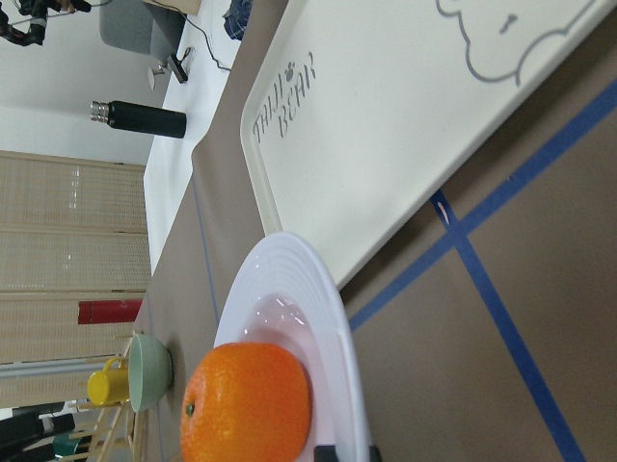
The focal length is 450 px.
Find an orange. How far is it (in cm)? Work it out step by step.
Position in the image: (247, 395)
Endpoints: (183, 402), (310, 402)
Span in the image = 310 - 183 = 127 px
Actual span ≈ 5.5 cm
Depth = focal length * actual span / span in the image = 450 * 5.5 / 127 = 19.5 cm
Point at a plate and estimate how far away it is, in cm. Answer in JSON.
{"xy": [283, 302], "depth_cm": 22.2}
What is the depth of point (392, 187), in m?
0.30
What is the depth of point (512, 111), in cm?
22.1
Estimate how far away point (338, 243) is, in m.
0.36
